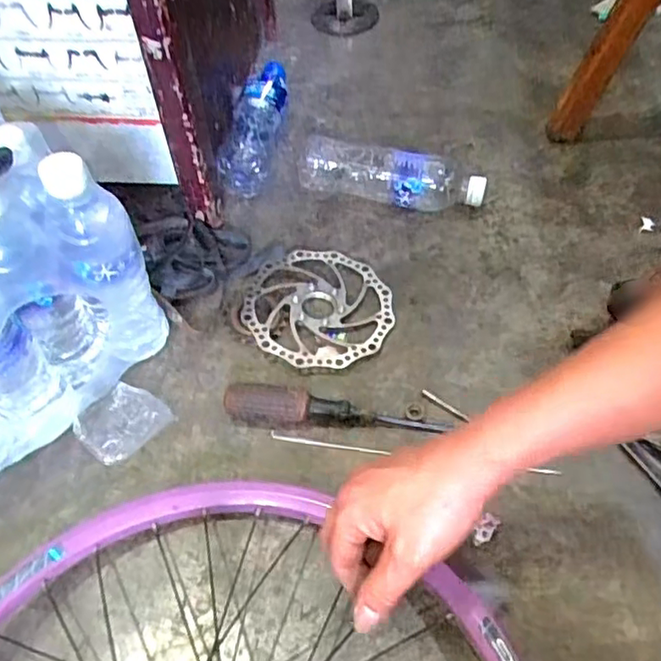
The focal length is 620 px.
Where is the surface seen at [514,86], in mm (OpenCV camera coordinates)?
(257, -341, 867)

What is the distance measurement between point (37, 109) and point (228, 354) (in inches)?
13.31

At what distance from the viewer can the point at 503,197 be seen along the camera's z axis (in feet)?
2.424

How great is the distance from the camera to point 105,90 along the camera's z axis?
63.6 centimetres

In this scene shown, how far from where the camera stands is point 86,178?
475 millimetres

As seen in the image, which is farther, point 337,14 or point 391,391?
point 337,14

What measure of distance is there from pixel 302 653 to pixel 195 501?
5.51 inches

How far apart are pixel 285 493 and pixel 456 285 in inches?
11.75

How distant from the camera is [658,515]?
19.83 inches

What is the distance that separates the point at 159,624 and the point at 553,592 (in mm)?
302

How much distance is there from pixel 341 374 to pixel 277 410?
7.7 centimetres

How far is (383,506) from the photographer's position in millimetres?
373

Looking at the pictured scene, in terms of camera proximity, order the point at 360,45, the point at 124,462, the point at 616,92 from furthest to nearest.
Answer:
the point at 360,45
the point at 616,92
the point at 124,462

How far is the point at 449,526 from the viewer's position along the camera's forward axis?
1.181ft

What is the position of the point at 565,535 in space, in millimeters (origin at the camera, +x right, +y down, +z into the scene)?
(190, 165, 502)

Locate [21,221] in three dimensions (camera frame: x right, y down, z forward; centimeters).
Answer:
(-23.1, -8.1, 46.4)

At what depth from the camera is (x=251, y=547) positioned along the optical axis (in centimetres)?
50.3

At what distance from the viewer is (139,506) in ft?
1.602

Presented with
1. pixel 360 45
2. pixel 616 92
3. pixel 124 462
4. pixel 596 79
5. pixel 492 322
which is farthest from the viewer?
pixel 360 45

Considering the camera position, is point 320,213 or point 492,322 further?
point 320,213

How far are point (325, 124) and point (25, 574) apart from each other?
24.59 inches

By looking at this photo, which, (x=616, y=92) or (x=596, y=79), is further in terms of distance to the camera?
(x=616, y=92)

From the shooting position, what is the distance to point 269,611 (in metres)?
0.477
